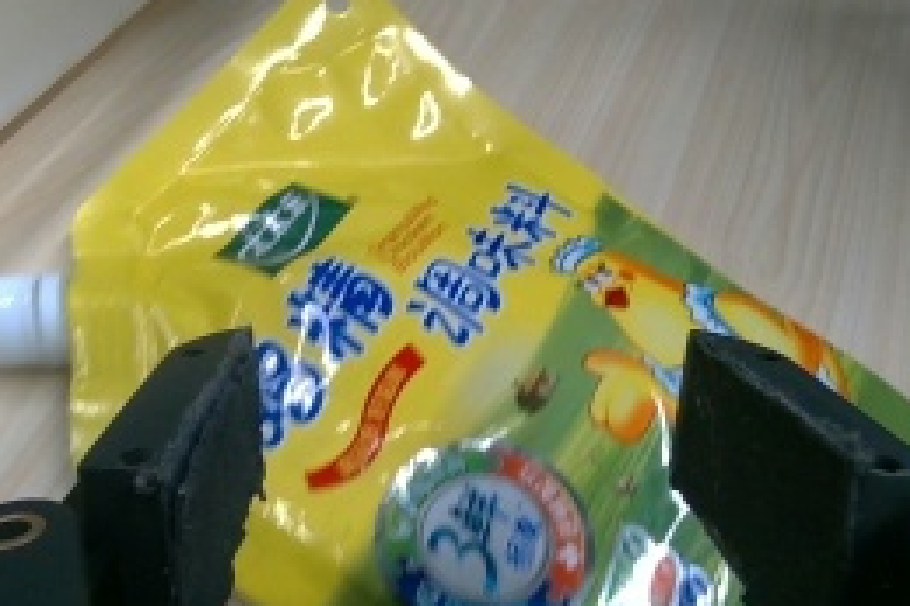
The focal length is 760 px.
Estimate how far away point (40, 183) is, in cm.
20.3
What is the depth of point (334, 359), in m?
0.167
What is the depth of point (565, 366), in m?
0.170
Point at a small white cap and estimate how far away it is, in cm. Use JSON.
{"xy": [15, 317], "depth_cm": 16.1}
